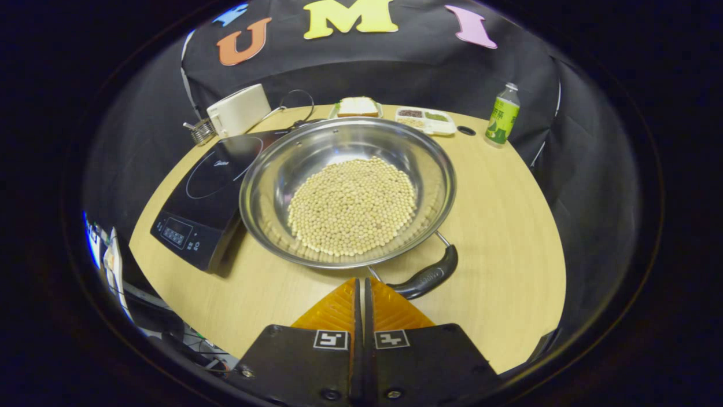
Operator: How far is pixel <457, 186> from me, looking through this camera? Roughly is fine.
Robot: 30 centimeters
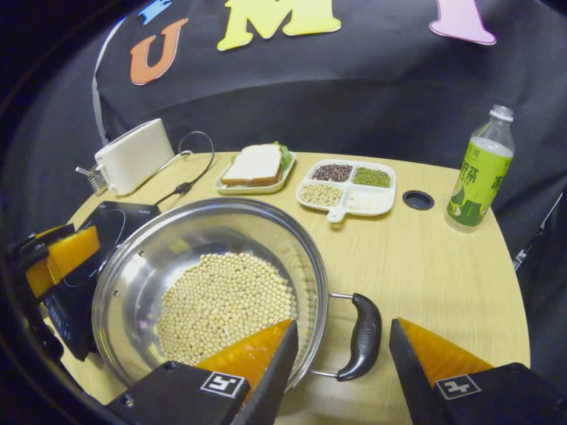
Operator: How far is pixel <188, 290> from me, looking through this camera? Roughly is fine.
Robot: 27 centimeters
